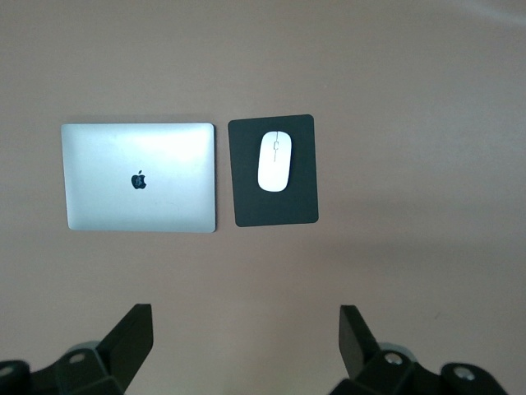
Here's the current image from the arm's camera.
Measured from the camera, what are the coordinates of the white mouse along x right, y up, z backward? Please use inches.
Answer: (0.7, 2.9, -23.5)
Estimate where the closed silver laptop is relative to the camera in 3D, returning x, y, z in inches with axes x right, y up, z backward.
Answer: (-9.7, 1.8, -24.6)
